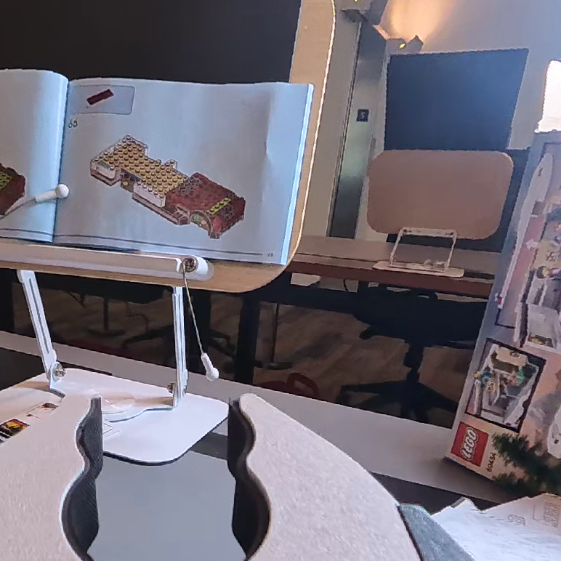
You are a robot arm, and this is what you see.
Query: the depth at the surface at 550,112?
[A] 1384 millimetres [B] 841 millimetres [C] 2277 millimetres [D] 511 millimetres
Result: D
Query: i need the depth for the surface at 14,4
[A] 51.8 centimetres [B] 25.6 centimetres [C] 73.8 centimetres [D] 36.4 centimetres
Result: A
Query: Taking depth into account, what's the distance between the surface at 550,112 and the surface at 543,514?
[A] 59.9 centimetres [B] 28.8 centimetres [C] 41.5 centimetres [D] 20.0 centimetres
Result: B
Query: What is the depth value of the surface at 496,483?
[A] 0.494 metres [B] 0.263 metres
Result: A
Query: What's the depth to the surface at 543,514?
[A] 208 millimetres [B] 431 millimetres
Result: B
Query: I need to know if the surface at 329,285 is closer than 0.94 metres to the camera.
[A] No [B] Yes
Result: A
